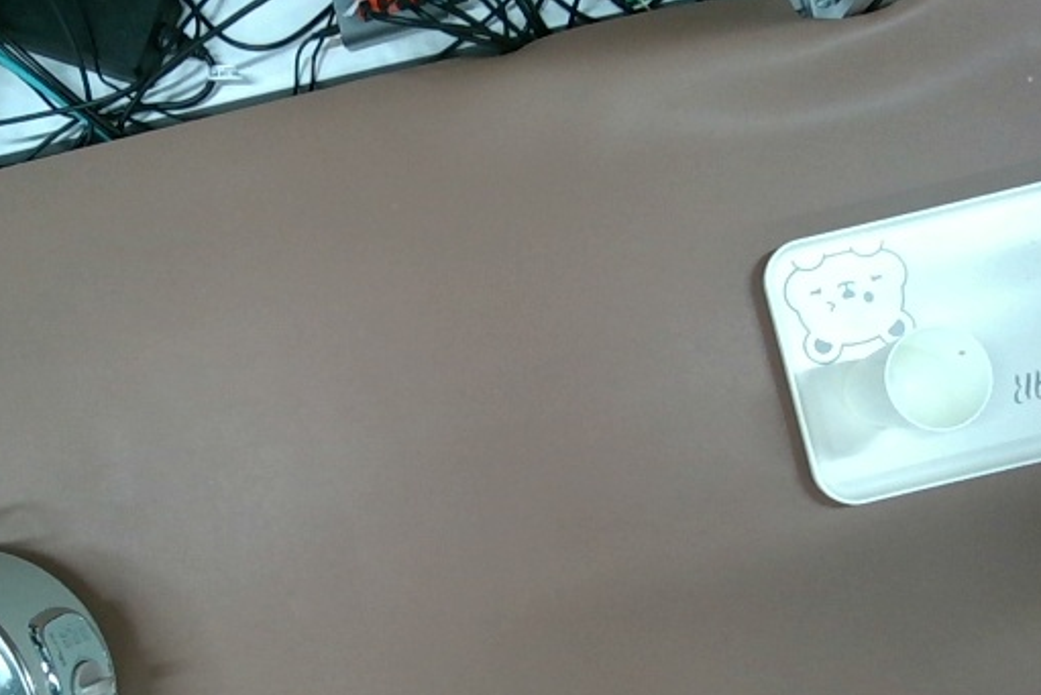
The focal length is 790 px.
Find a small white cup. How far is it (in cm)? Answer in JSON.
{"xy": [927, 382], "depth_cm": 56.5}
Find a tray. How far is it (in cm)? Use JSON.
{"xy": [976, 265], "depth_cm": 64.7}
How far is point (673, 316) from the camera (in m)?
0.655
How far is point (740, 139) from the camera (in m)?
0.660
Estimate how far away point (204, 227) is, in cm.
67.1
